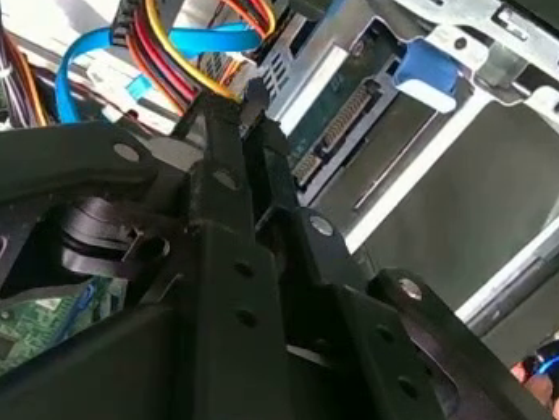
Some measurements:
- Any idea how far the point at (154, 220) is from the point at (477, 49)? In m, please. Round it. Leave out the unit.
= 0.10
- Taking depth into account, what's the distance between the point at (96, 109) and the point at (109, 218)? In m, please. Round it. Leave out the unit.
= 0.18
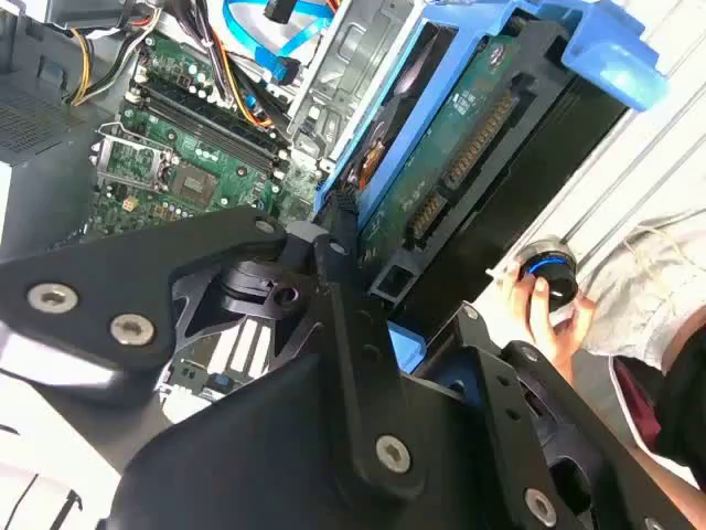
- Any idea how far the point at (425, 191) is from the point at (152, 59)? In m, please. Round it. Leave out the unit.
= 0.38
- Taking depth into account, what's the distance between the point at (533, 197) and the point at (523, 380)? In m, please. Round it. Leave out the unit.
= 0.05
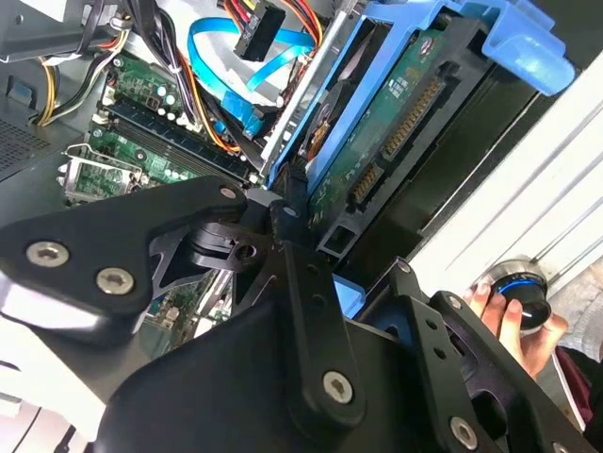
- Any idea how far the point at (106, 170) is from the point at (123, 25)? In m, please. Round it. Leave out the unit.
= 0.14
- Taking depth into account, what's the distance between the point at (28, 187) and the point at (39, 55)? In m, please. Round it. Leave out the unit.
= 0.14
